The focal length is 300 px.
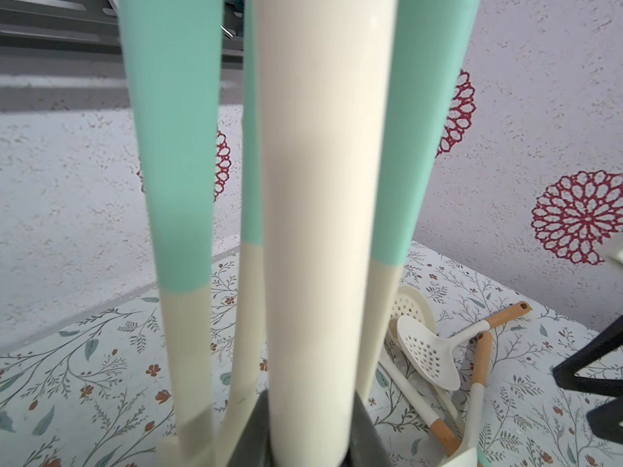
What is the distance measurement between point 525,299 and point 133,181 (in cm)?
73.7

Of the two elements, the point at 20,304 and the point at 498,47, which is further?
the point at 498,47

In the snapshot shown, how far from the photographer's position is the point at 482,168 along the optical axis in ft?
2.083

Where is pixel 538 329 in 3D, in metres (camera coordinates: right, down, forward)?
(0.413, 0.164, 0.534)

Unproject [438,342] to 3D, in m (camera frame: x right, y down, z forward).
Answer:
(0.199, 0.162, 0.464)

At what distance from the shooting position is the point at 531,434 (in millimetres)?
371

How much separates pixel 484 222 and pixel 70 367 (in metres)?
0.769

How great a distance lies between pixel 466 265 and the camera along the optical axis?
72.3 centimetres

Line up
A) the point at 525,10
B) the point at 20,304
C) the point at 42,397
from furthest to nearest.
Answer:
the point at 525,10 → the point at 20,304 → the point at 42,397

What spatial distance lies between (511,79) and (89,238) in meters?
0.760

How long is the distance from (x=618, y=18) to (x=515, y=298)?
1.505ft

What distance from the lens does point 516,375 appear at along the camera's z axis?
0.444 metres

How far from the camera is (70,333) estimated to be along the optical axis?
409mm

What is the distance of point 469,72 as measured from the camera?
601 mm

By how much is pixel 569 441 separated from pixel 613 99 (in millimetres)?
494

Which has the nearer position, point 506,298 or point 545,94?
point 545,94

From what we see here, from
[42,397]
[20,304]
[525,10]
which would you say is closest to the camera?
[42,397]

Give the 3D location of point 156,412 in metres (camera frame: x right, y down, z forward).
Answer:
(-0.177, 0.192, 0.340)

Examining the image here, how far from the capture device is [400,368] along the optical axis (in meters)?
0.424

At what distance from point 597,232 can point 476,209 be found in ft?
0.674

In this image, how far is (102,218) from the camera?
0.433 metres

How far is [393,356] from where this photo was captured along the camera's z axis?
0.440m

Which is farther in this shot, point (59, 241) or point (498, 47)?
point (498, 47)
